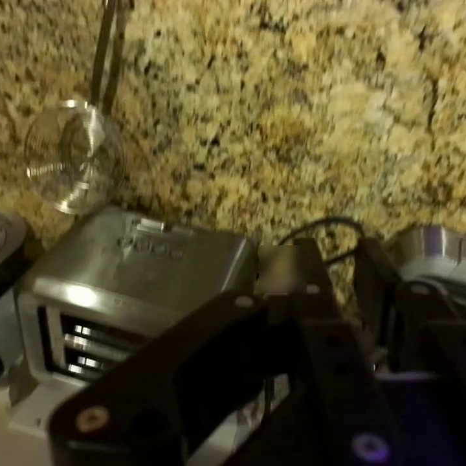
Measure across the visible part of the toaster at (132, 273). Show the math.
Physical size ~ 27.3 cm
Opposite edges: (22, 335), (209, 230)
Size in pixels = sqrt((209 - 22)**2 + (335 - 230)**2) = 214 px
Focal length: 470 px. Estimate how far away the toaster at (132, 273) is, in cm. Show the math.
Depth = focal length * physical size / size in pixels = 470 * 27.3 / 214 = 60.0 cm
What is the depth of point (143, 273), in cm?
58.4
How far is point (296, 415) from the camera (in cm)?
8.6
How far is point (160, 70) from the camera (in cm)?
58.8
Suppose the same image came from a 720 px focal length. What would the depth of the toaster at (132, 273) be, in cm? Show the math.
Depth = focal length * physical size / size in pixels = 720 * 27.3 / 214 = 91.9 cm
